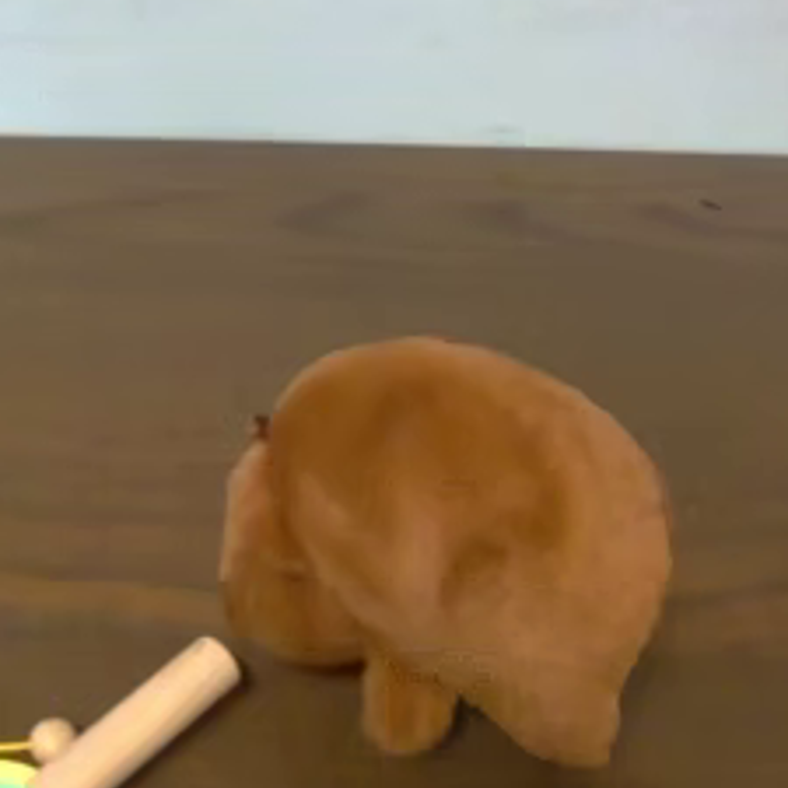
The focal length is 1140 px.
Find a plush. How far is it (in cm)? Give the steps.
Position in the image: (450, 520)
Edges: (229, 478), (652, 626)
Apparent span = √((652 - 229)² + (626 - 478)²) = 448 px
True span ≈ 10.6 cm
Depth = focal length × true span / apparent span = 1140 × 10.6 / 448 = 27.0 cm
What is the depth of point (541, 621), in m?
0.244
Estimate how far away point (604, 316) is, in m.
0.449
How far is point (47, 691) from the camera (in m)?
0.293
